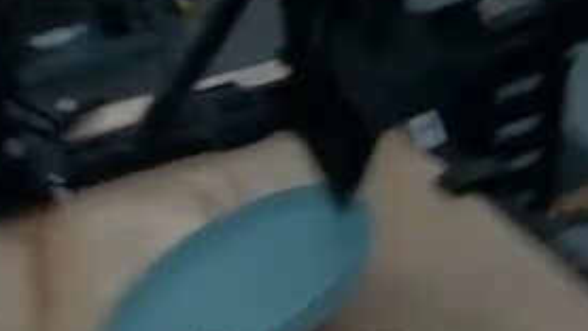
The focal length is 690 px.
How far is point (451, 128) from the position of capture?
766mm

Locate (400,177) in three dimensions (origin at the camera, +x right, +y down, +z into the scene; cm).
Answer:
(9.0, 1.1, 59.9)

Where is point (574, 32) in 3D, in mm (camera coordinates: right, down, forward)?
(300, -140, 785)

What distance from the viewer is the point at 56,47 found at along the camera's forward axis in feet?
11.28

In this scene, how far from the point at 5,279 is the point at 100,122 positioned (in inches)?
11.13

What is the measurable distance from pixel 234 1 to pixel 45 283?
31.6 centimetres

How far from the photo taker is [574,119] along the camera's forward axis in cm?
267.5

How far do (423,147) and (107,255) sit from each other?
297 mm

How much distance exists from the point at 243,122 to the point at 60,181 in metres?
0.34

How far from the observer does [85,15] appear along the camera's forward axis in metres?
3.60

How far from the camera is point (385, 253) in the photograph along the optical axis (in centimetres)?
50.6

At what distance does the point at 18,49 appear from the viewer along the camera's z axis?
0.58 metres

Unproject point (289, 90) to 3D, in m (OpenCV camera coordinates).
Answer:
(-0.003, -0.041, 0.398)

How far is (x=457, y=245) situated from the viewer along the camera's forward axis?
0.50m

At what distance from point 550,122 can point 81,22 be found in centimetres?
318.2

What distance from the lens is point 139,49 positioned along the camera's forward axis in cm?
335.7

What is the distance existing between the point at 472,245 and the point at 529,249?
0.127 ft

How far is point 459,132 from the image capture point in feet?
2.54
